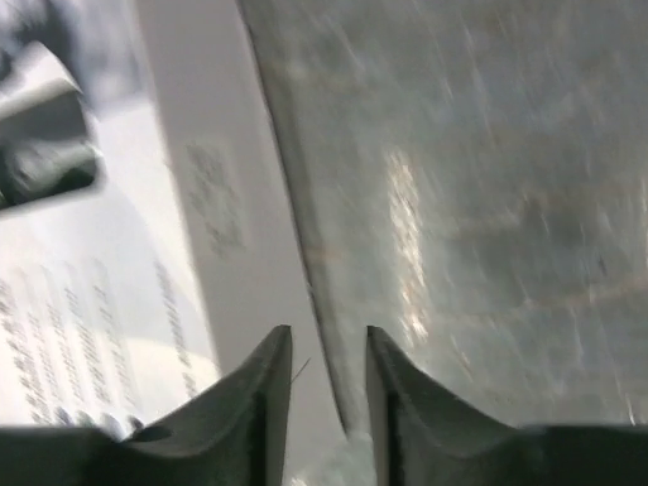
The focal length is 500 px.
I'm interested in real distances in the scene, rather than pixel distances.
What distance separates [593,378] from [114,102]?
217 mm

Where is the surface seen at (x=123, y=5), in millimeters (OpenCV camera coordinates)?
(-74, -87, 187)

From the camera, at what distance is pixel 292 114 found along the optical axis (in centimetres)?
23.1

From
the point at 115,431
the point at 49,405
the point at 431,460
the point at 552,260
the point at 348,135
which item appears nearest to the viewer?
the point at 431,460

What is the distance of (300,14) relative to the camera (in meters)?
0.219

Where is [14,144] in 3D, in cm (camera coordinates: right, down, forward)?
(-14.6, -4.6, 23.7)

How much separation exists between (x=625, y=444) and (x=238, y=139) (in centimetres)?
20.5

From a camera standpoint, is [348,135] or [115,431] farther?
[115,431]

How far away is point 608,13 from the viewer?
16.5 centimetres

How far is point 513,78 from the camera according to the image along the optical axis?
0.599ft

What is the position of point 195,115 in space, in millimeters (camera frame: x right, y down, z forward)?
(-51, -51, 201)

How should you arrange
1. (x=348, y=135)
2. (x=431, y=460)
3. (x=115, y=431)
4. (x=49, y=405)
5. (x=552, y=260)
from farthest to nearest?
(x=49, y=405), (x=115, y=431), (x=348, y=135), (x=552, y=260), (x=431, y=460)

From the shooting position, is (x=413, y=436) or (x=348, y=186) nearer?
(x=413, y=436)

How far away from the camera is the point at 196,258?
0.639ft

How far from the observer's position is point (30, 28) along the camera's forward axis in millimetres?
213

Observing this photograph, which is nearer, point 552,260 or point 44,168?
point 552,260

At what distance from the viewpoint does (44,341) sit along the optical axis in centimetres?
25.9

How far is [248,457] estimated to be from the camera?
70 mm

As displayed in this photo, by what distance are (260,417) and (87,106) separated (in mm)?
173

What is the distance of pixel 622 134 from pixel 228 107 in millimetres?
153

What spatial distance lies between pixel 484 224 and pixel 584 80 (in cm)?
6.2

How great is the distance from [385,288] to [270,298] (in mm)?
52

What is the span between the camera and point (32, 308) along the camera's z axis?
0.258 m
